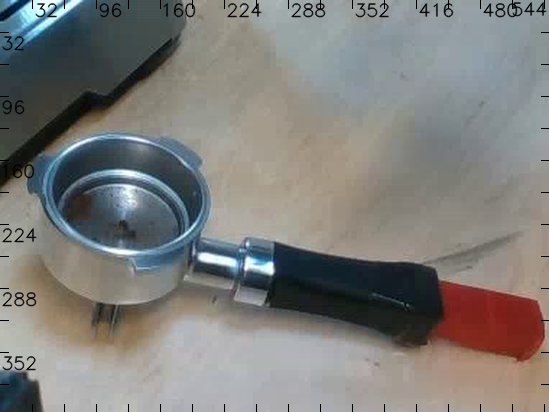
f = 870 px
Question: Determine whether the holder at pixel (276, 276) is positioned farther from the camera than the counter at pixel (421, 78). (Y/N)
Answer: N

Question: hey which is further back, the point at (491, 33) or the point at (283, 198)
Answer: The point at (491, 33)

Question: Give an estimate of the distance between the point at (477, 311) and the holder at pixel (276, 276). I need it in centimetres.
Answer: Around 8.5 centimeters

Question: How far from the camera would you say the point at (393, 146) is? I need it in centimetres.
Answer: Around 44.3 centimeters

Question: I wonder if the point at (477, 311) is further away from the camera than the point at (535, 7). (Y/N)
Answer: N

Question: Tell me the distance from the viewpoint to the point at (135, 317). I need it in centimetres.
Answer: Around 35.7 centimeters

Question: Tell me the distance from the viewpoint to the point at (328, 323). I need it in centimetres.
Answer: Around 36.7 centimeters

